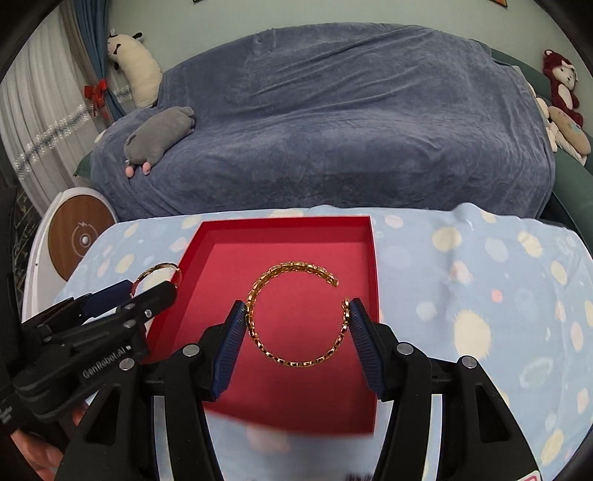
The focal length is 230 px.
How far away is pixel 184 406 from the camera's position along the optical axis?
1.83 inches

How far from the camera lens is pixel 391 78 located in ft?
2.482

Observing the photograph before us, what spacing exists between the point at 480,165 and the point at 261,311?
0.844 metres

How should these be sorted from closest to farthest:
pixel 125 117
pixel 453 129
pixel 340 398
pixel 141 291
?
pixel 340 398, pixel 141 291, pixel 453 129, pixel 125 117

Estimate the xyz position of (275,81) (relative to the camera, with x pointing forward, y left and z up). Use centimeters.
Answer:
(89.1, 10.6, 81.2)

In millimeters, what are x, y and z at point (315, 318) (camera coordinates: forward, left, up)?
(250, -20, -78)

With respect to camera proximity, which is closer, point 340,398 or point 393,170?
point 340,398

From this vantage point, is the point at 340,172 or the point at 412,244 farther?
the point at 340,172

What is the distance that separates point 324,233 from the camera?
1.010 ft

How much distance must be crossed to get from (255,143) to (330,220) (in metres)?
0.621

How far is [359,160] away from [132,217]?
1.101 metres

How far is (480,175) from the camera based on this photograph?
596mm

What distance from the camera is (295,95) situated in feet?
2.939

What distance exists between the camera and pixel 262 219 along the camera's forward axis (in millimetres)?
305

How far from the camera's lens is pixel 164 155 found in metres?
0.898

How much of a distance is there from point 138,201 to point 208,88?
29.72 inches

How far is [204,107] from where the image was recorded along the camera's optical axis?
3.483 feet
